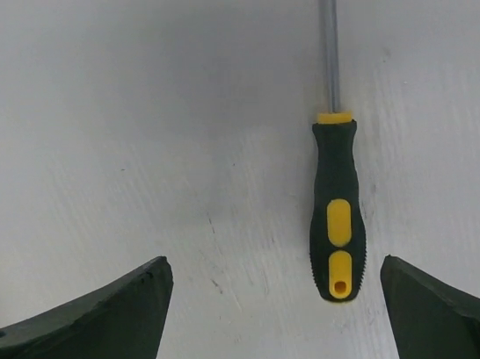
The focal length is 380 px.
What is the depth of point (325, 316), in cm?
24.2
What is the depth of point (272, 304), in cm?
23.9
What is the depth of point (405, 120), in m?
0.20
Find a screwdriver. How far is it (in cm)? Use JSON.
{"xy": [338, 230], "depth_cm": 19.0}
